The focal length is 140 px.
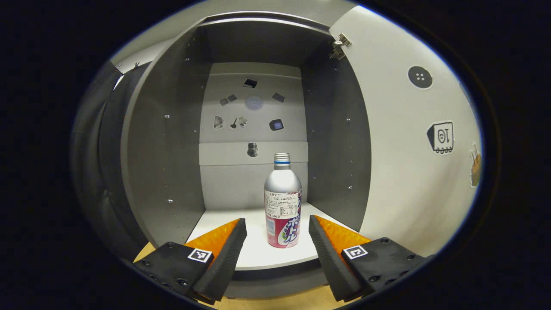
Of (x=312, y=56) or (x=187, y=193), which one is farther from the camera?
(x=312, y=56)

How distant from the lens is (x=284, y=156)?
0.23m

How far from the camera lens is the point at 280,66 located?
0.45 metres

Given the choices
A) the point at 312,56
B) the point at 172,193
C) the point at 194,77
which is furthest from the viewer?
the point at 312,56

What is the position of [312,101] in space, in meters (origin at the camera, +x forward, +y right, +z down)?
(0.403, 0.123, -0.203)

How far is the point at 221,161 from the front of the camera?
0.39 metres

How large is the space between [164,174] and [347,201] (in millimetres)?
372

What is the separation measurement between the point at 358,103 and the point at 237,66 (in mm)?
453

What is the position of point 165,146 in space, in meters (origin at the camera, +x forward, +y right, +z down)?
(0.186, -0.190, -0.019)

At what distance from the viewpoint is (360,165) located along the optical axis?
237 mm

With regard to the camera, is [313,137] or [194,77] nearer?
[194,77]

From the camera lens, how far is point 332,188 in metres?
0.32

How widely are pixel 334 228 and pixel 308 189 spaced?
0.35 metres

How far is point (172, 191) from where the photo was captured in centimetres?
19.6

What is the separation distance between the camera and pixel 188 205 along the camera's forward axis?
0.846ft

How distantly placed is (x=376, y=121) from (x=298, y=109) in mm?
318

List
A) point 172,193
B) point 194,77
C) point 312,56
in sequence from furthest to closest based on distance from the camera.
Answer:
point 312,56 > point 194,77 > point 172,193

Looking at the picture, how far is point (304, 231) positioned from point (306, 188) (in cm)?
20.7

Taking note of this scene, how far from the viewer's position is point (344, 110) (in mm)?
269

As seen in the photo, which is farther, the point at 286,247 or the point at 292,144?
the point at 292,144

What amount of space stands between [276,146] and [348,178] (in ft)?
0.79

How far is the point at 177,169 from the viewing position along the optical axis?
0.23 m

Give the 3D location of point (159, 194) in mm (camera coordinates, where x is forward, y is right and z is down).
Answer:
(152, -179, 68)
